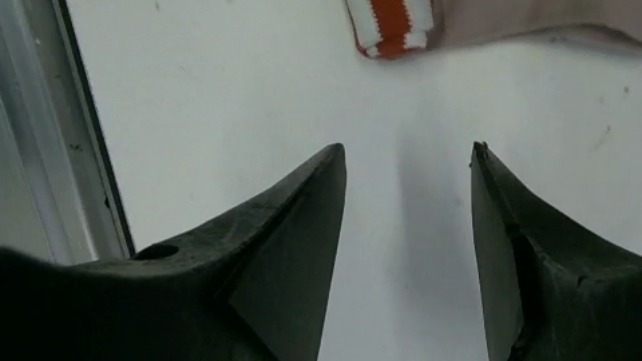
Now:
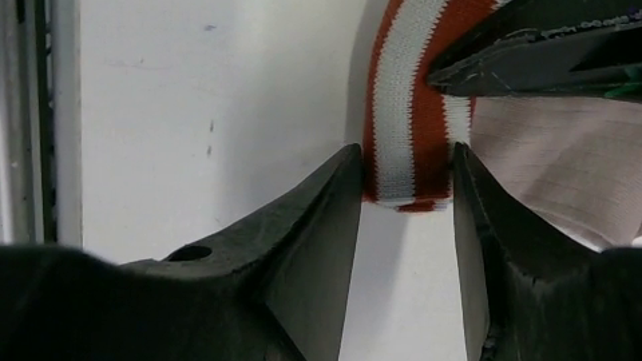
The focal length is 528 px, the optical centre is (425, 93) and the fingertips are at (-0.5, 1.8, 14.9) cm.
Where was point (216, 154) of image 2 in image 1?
[164, 8]
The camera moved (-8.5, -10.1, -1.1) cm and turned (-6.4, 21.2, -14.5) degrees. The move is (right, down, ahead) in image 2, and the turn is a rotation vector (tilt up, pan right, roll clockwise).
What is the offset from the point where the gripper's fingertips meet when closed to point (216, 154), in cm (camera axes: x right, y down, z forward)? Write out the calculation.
Same point in image 1: (164, 8)
Lens distortion: small
With the camera's turn undone = (164, 8) rotated by (6.4, -21.2, 14.5) degrees = (-112, -209)
Shift in y = -209 - 154 = -363 px
Pixels from centre = -209 - 93 = -302 px
Depth = (focal length * move down - pixels from centre * move ahead) / shift = (528 * (-10.1) - (-302) * (-1.1)) / (-363) = (-5332.8 - 332.2) / (-363) = -5665 / (-363) = 15.6 cm
Right of the camera = (x - centre x) * depth / focal length = (216 - 425) * 15.6 / 528 = -6.2 cm
Down from the camera = (y - centre y) * depth / focal length = (154 - 93) * 15.6 / 528 = 1.8 cm
Offset = (right, down, depth) - fingertips = (-6.2, 1.8, 15.6) - (-0.5, 1.8, 14.9) = (-5.7, 0.0, 0.7) cm
Between the fingers? no
